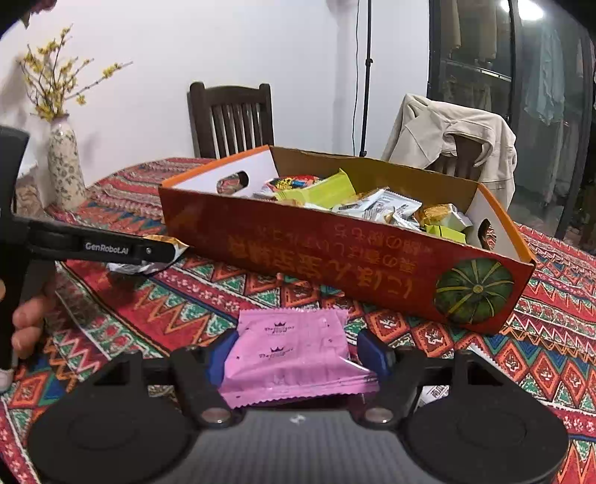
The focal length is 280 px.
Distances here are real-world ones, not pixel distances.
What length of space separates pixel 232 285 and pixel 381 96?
5.503 ft

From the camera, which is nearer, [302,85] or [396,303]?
[396,303]

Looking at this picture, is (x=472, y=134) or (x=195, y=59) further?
(x=472, y=134)

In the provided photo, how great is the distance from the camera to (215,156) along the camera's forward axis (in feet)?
2.67

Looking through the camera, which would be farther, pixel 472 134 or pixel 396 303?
pixel 472 134

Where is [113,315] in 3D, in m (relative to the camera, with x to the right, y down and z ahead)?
(-0.150, 0.038, 0.185)

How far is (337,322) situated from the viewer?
0.14 meters

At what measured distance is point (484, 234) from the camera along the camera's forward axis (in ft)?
0.86

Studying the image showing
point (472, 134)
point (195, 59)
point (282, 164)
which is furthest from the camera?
point (472, 134)

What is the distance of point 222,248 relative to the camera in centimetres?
24.0

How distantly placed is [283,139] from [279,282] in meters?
1.17

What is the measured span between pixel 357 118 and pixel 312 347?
68.36 inches

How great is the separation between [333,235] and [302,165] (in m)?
0.25

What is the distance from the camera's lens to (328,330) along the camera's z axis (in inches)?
5.30

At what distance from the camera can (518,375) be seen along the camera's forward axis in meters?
0.14

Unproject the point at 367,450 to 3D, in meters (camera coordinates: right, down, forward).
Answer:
(0.013, 0.035, 0.044)

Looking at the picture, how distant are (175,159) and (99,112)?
0.26 m

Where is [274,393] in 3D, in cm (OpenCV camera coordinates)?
(-1.0, 4.9, 10.2)

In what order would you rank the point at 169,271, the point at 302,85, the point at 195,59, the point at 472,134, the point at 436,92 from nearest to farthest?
the point at 169,271 < the point at 195,59 < the point at 472,134 < the point at 302,85 < the point at 436,92

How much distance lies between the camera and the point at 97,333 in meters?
0.17

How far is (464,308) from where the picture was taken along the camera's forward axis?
0.17 meters

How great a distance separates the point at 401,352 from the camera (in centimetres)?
9.1

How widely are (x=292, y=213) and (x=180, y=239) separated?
13.5 cm
